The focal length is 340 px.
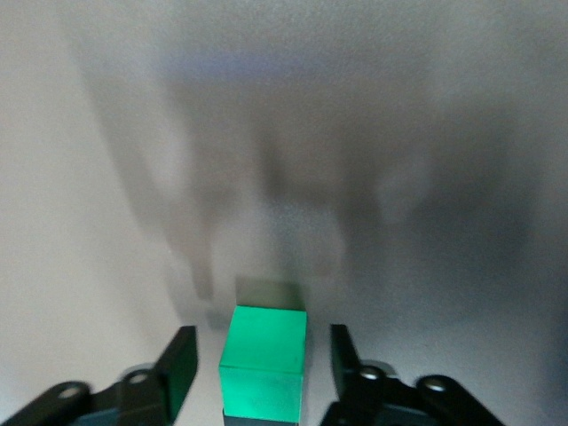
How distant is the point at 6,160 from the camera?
142 mm

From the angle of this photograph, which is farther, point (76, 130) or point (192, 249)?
point (192, 249)

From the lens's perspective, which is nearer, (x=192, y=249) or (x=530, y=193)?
(x=530, y=193)

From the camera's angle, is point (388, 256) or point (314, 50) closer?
point (314, 50)

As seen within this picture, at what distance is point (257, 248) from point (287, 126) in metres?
0.055

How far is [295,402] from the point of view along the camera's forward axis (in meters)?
0.140

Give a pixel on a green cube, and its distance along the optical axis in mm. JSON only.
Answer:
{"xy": [264, 347], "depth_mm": 145}

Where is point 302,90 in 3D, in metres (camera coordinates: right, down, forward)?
(0.005, -0.041, 0.115)

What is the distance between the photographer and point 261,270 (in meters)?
0.155

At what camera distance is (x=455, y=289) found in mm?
148

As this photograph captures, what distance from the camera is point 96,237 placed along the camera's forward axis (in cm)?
15.7

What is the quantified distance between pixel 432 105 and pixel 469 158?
0.024 metres

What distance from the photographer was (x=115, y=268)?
165 millimetres

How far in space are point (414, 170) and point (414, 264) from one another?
0.139 feet

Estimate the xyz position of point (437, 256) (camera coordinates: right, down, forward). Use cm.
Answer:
(6.2, 1.7, 14.0)

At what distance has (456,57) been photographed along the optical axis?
0.342 feet

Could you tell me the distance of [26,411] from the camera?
0.315 ft

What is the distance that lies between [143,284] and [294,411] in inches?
3.61
